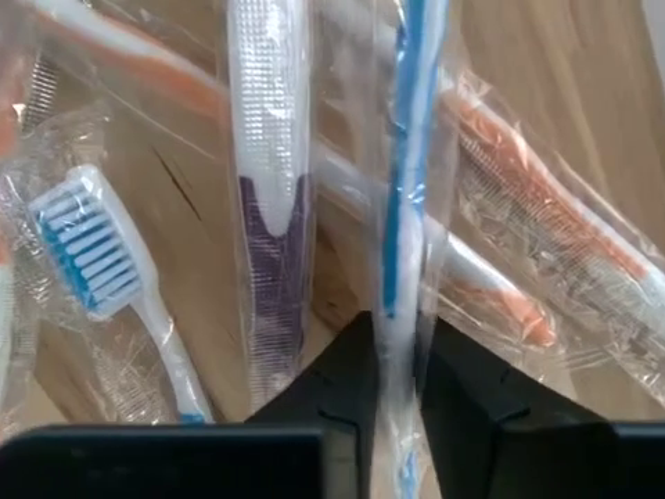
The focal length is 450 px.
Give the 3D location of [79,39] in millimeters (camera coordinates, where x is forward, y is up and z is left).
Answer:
(82, 37, 45)

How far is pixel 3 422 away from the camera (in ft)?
0.382

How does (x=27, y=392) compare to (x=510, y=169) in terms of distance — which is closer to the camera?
(x=510, y=169)

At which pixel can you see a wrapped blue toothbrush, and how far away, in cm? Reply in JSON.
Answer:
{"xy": [408, 167], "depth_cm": 8.7}

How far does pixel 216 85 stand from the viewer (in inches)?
3.28

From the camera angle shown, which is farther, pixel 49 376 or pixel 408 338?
pixel 49 376

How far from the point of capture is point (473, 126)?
0.093 meters

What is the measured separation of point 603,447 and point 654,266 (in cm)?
8.2

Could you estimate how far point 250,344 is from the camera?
0.103 metres

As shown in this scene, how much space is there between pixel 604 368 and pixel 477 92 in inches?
2.86

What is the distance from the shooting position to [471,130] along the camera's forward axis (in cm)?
9.3

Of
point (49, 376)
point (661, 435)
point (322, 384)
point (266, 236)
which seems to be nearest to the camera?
point (661, 435)

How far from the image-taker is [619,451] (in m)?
0.035

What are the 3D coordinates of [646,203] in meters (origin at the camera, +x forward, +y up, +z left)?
(0.100, 0.011, -0.073)

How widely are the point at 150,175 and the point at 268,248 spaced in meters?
0.030

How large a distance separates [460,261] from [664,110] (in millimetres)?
55

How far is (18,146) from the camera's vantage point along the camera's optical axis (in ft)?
0.289

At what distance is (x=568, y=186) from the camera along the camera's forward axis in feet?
0.310
